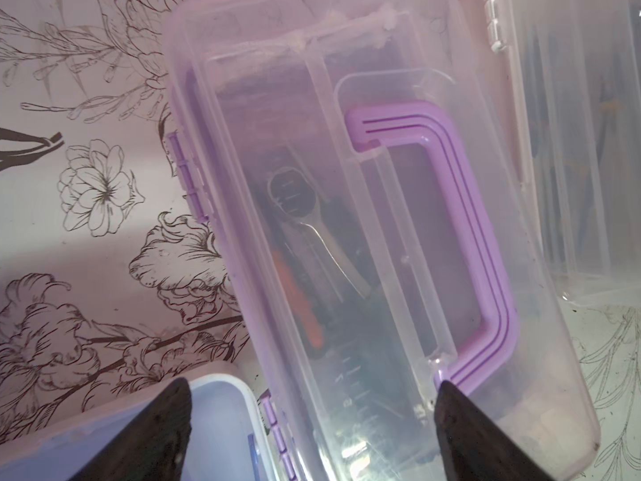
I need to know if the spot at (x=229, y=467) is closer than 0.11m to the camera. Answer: No.
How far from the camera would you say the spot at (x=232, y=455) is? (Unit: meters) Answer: Roughly 0.231m.
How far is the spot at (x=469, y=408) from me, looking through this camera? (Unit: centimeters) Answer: Depth: 8.2cm.
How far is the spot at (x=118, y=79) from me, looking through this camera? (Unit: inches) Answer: Roughly 8.6in.
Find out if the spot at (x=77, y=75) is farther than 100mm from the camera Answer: Yes.
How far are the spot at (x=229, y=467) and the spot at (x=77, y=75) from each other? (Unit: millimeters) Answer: Estimated: 294mm.
